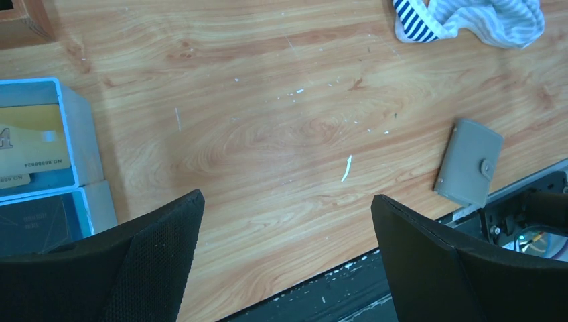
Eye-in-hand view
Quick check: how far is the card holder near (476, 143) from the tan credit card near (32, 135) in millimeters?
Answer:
Approximately 486 mm.
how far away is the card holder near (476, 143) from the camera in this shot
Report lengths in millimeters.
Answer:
Approximately 386 mm.
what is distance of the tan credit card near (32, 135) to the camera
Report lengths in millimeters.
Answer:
Approximately 233 mm.
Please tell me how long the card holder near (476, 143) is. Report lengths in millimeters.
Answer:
Approximately 109 mm.
